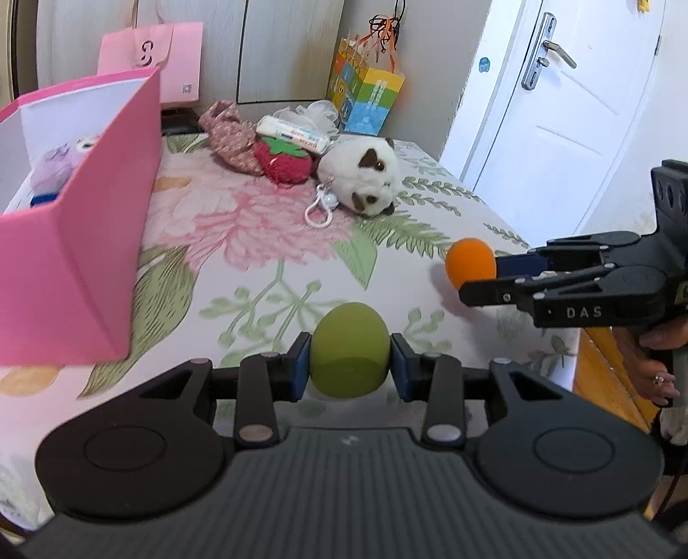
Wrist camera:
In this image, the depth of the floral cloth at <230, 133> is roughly thirty-one centimetres.
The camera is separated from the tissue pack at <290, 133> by thirty-three centimetres.
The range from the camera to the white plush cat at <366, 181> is twenty-eight centimetres.
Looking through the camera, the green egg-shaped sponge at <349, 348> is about thirteen centimetres away.
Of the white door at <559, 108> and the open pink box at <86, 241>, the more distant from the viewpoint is the white door.
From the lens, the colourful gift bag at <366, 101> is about seventy-six centimetres away.
